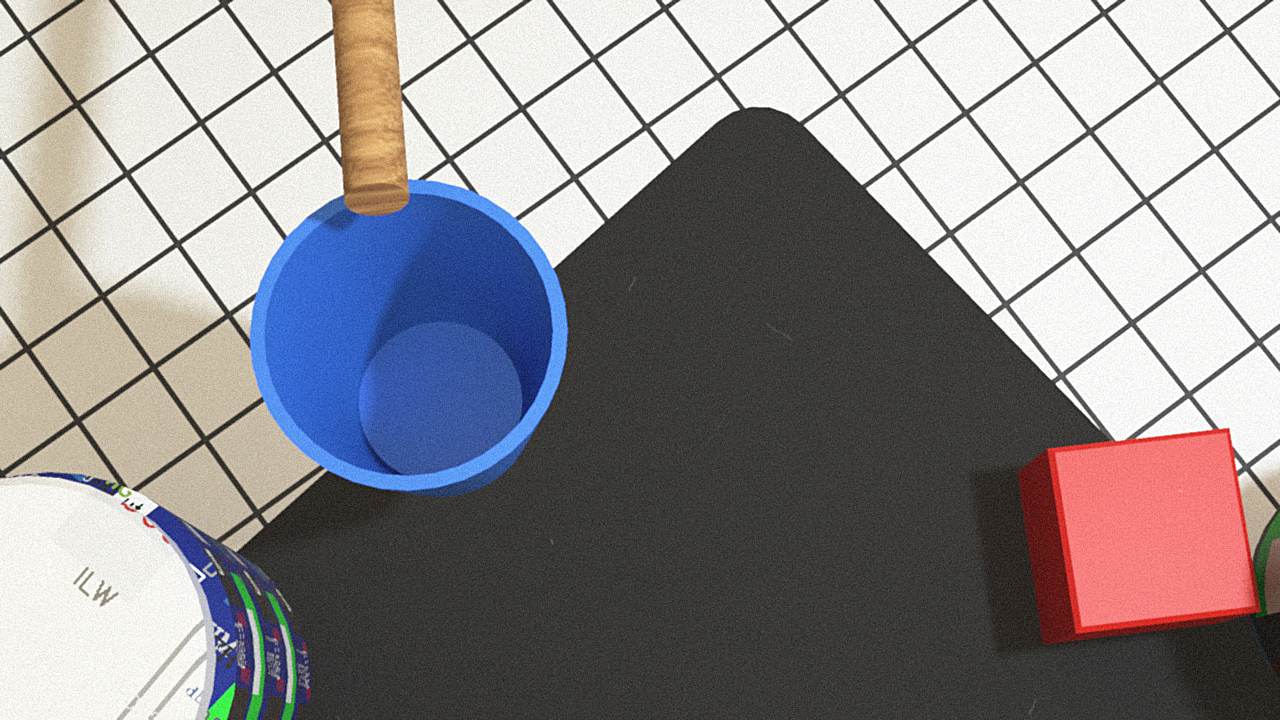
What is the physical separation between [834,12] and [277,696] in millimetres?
252

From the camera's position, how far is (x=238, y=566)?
0.542 metres

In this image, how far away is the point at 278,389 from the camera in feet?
1.535

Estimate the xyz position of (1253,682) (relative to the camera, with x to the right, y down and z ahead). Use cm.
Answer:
(16.6, 8.7, 61.2)

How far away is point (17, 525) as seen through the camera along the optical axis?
470 millimetres

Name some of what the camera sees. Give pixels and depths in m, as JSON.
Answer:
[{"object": "cup", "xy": [410, 340], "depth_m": 0.554}]

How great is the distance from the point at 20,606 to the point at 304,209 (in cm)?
19.4

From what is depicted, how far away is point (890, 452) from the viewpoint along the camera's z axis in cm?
62.2

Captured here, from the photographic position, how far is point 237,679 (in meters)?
0.487

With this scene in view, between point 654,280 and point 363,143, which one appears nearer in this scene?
point 363,143

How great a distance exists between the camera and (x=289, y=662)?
56.5cm

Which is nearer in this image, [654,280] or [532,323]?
[532,323]

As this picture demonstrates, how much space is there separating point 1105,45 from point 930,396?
115mm

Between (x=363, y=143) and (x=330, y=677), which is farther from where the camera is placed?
(x=330, y=677)

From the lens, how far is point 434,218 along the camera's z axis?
0.486m

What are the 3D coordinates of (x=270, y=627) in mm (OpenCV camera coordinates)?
(-89, 64, 544)

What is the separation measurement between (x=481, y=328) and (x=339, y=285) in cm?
5.7

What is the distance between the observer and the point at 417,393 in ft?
1.810
